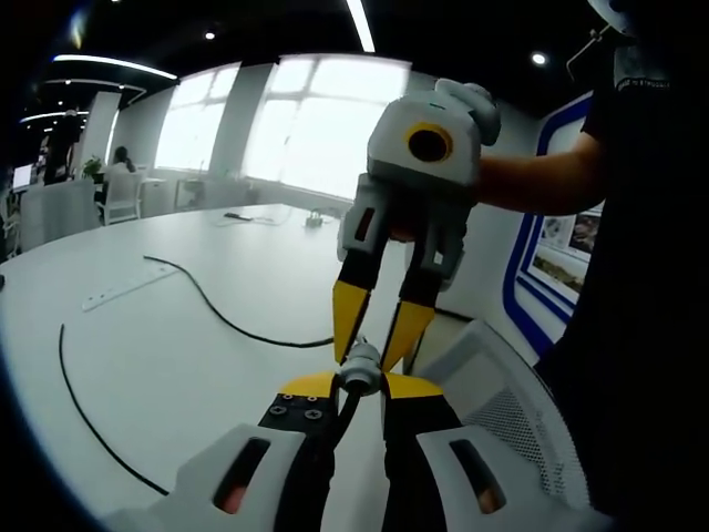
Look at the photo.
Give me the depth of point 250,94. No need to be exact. 2.4 m
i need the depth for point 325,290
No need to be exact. 0.6 m
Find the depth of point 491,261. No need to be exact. 2.2 m
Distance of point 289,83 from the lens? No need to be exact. 2.3 m
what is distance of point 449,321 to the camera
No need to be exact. 2.4 m
